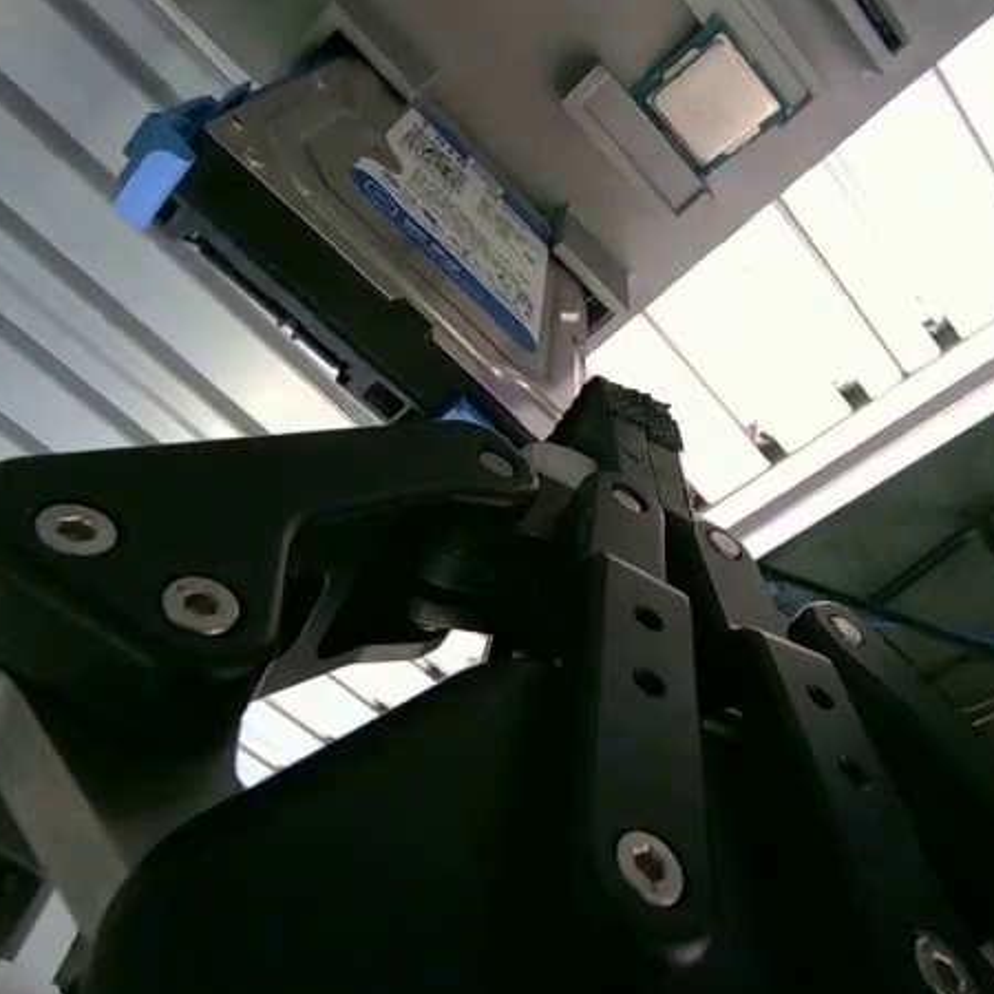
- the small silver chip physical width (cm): 3
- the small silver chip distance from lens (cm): 28
